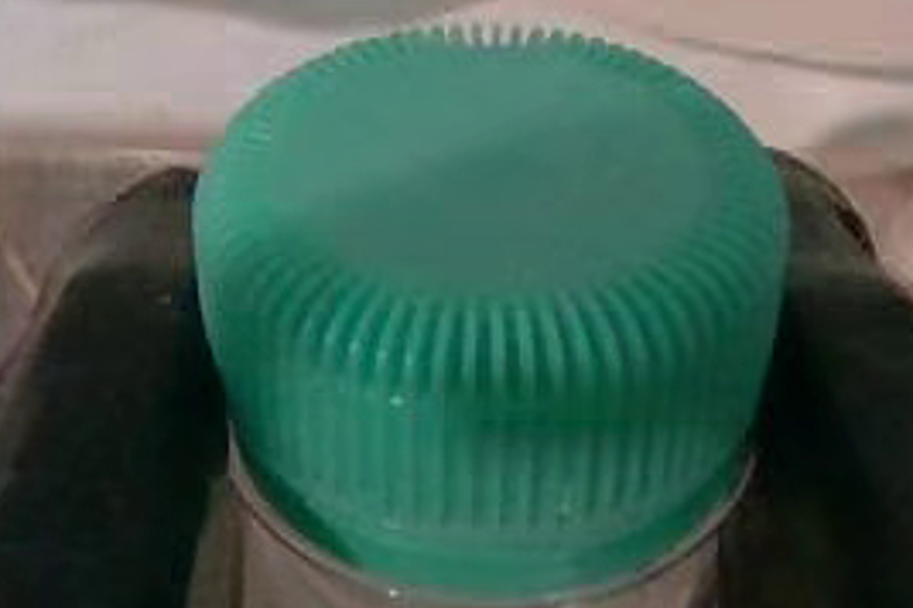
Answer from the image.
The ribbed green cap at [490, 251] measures 1.1 in across.
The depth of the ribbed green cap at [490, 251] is 2.6 in.
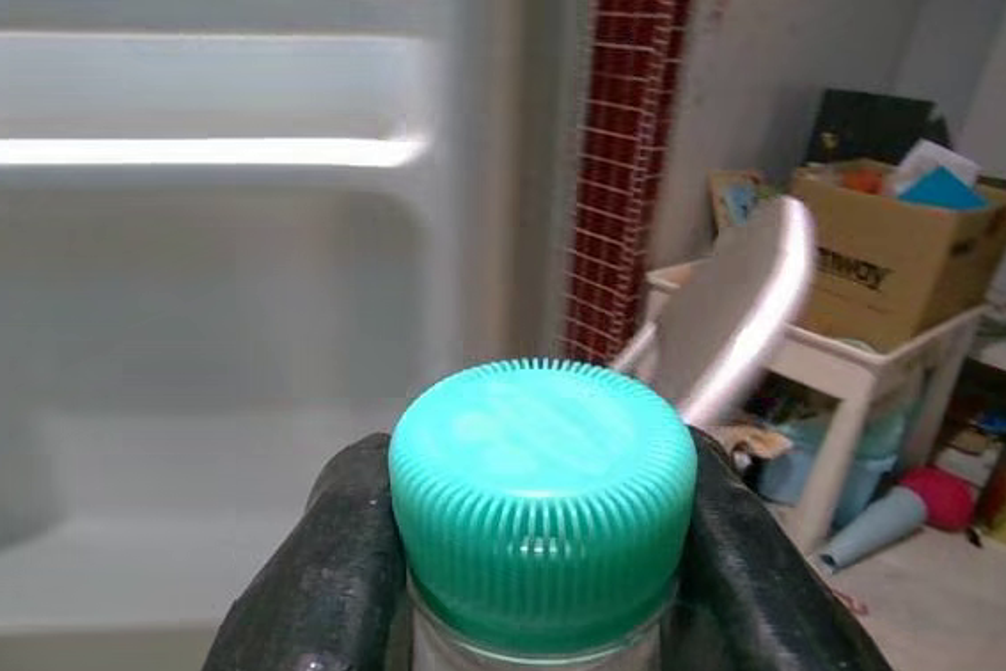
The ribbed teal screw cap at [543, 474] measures 1.1 in across.
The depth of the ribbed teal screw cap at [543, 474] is 2.6 in.
